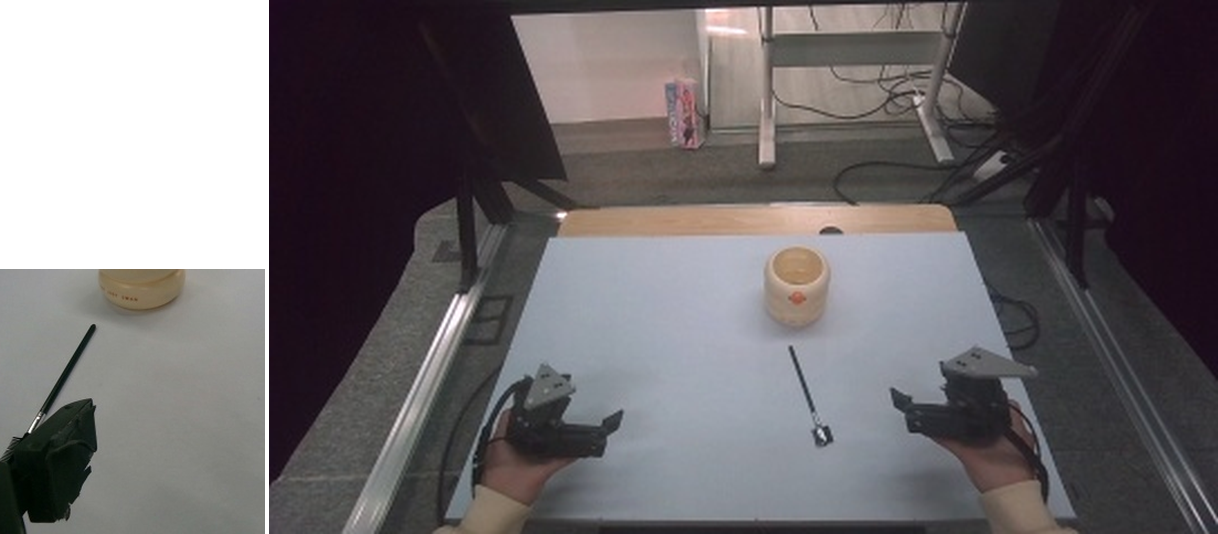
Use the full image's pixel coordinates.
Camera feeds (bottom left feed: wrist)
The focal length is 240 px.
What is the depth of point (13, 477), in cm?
6.5
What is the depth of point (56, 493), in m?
0.068
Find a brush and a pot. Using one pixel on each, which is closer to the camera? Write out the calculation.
Brush: pixel (64, 375), depth ≈ 22.5 cm
Pot: pixel (140, 290), depth ≈ 25.0 cm
Compare the depths: 22.5 < 25.0
Answer: brush
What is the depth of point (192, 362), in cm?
23.2
